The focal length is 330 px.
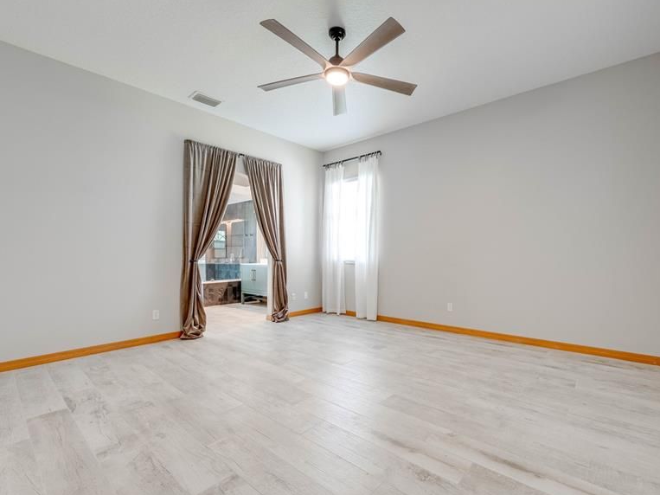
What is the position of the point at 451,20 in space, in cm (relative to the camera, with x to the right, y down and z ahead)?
(100, -182, 258)

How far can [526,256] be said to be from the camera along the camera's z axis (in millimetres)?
3538

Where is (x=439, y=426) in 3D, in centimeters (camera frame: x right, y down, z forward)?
(68, 109, 187)

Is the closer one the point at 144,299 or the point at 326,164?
the point at 144,299

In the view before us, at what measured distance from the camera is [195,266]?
444 cm

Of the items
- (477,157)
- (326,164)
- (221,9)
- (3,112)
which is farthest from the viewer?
(326,164)

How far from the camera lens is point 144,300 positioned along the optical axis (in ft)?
13.7

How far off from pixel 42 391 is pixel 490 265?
4394mm

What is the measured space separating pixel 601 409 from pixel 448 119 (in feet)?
12.3

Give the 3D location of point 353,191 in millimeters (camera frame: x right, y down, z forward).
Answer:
(464, -954, 5682)

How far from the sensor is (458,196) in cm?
422

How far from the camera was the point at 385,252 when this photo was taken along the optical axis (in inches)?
202

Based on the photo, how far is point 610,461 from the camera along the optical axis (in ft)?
4.69

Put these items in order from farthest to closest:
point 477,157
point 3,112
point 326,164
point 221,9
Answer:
1. point 326,164
2. point 477,157
3. point 3,112
4. point 221,9

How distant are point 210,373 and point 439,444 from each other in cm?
210

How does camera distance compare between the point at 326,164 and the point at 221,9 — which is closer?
the point at 221,9

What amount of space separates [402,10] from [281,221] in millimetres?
3469

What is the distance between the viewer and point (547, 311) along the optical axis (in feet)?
11.0

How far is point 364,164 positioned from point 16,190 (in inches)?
158

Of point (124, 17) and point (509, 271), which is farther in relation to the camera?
point (509, 271)

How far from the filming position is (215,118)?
4.80 m

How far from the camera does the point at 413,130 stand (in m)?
4.79

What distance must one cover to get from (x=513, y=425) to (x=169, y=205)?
429cm
